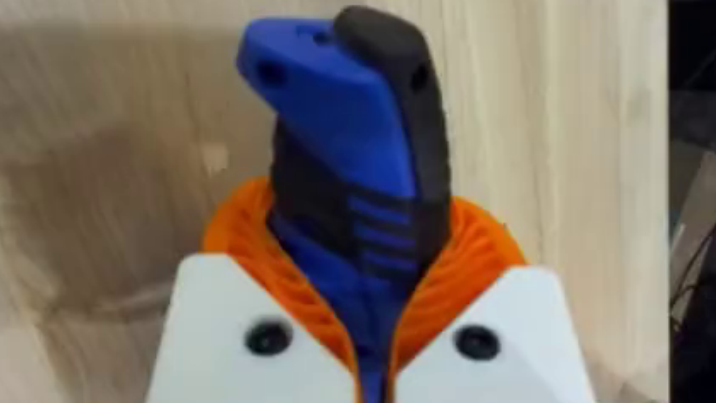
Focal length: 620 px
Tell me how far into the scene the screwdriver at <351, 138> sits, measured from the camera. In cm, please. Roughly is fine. 15 centimetres
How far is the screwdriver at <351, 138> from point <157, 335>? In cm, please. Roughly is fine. 11 centimetres
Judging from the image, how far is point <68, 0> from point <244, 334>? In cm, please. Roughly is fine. 11 centimetres
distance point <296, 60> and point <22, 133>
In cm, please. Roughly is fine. 9 centimetres
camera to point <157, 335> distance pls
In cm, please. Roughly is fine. 22 centimetres
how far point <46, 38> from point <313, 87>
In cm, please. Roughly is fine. 9 centimetres
